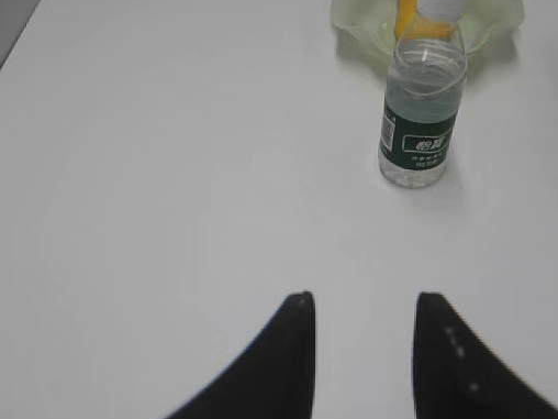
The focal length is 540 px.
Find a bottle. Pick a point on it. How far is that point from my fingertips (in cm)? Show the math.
Where the fingertips would meet: pixel (364, 346), depth ≈ 12.0 cm
Bottle: pixel (425, 79), depth ≈ 37.2 cm
Forward = object depth − fingertip depth = 37.2 − 12.0 = 25.2 cm
Right of the fingertips ≈ 4.8 cm
Down from the fingertips ≈ -10.9 cm
Distance = √(forward² + right² + down²) = √(25.2² + 4.8² + (-10.9)²) = 27.9 cm
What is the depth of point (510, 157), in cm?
48.1
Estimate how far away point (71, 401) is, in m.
0.331
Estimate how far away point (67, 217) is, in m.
0.424
